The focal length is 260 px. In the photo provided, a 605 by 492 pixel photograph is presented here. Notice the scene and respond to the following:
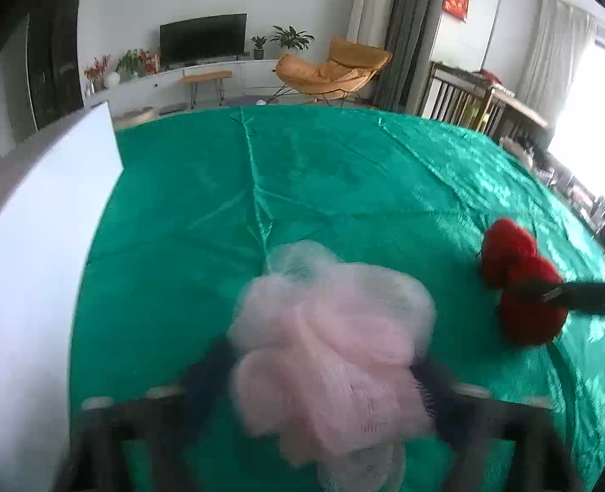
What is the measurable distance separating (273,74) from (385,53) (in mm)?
1142

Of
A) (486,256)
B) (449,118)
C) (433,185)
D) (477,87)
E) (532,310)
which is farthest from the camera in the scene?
(449,118)

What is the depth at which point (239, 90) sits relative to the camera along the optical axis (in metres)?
2.23

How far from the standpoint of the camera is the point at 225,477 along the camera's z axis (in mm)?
87

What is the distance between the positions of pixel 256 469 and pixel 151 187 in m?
0.27

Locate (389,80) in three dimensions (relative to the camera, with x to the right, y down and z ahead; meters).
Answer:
(0.855, -1.732, 2.161)

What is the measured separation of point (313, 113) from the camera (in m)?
0.44

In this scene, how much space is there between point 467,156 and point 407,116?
0.18 meters

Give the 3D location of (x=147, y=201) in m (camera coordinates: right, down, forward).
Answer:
(-0.158, -0.048, 0.229)

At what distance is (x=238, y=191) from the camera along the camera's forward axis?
0.806 ft

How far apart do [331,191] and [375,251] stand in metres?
0.09

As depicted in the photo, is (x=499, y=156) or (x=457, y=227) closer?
(x=457, y=227)

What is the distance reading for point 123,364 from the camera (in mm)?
121

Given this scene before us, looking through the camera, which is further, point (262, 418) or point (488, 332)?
point (488, 332)

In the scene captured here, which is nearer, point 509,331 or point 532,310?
point 532,310

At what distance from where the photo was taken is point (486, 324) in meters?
0.16

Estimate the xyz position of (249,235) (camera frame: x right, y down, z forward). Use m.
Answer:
(-0.043, -0.009, 0.205)

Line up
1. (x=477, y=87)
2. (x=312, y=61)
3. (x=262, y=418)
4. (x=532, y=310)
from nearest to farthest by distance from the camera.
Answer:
1. (x=262, y=418)
2. (x=532, y=310)
3. (x=477, y=87)
4. (x=312, y=61)

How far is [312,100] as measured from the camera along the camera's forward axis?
2083 millimetres

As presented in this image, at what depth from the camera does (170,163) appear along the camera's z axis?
28.3cm

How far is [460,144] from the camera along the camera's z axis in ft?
1.51

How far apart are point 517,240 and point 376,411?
0.677 ft

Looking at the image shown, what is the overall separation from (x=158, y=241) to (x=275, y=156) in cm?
17.3
